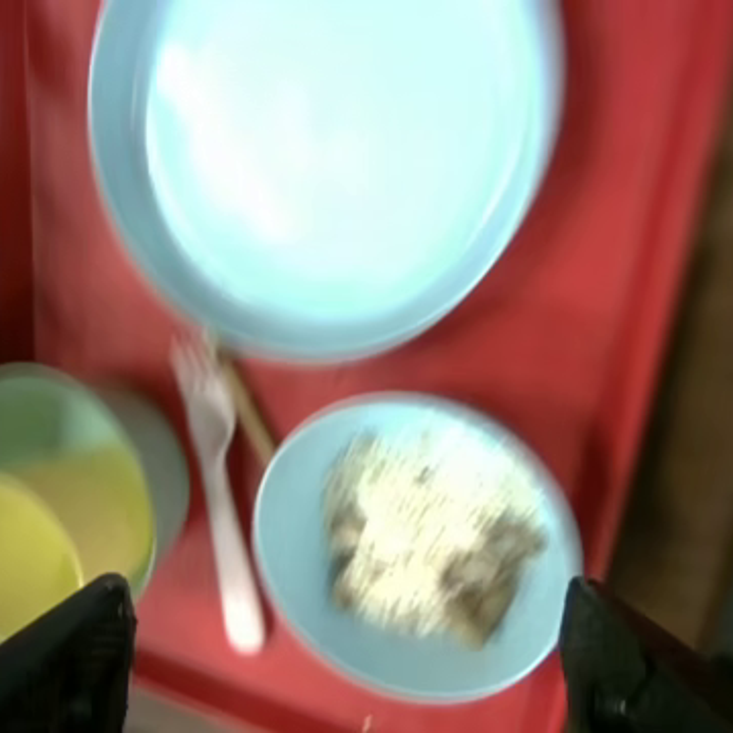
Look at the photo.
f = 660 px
the bowl seen at <418, 668> in-plane gripper correction = Right: 2.9 centimeters / down: 15.5 centimeters.
camera range to the bowl seen at <418, 668> = 27.1 centimeters.
